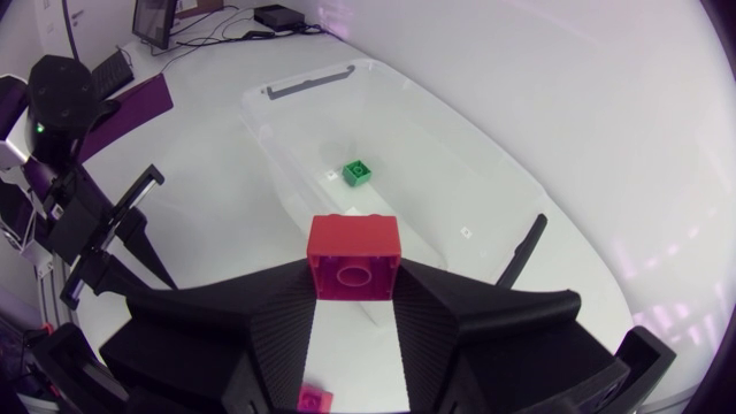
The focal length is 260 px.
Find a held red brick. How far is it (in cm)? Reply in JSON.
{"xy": [353, 255], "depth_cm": 9.2}
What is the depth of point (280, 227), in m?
0.346
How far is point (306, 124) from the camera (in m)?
0.315
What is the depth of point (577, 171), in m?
0.408
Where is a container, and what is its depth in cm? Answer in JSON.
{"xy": [301, 85], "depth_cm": 27.3}
